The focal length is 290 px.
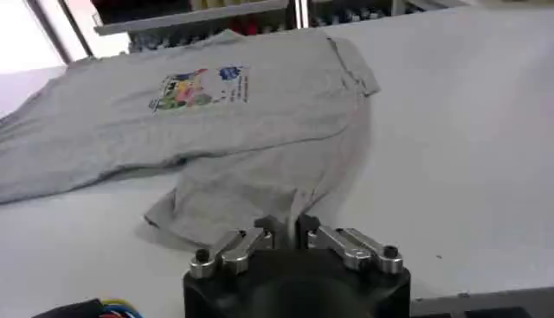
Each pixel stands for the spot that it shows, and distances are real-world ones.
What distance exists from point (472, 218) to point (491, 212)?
0.02 metres

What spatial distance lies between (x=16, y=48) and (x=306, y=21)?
2.14 meters

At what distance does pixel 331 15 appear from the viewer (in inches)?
50.42

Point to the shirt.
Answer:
[260, 190]

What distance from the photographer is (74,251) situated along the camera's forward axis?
22.7 cm

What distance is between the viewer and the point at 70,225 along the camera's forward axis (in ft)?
0.82

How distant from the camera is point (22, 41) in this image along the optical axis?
6.502ft

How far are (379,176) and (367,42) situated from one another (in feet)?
0.95

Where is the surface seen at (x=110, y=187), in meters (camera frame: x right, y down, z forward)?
(-0.170, 0.023, 0.285)

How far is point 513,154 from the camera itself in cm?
24.5

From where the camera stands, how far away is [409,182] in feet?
0.77

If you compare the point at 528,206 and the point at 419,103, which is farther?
the point at 419,103

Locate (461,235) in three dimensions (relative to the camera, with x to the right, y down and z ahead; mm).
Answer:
(125, 49, 196)

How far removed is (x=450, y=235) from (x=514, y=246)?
3.8cm

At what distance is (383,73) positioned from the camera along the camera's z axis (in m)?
0.37

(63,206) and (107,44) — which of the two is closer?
(63,206)

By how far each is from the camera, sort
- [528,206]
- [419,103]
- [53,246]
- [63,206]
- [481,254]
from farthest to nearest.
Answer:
[419,103], [63,206], [53,246], [528,206], [481,254]

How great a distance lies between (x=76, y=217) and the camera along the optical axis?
25.9 cm
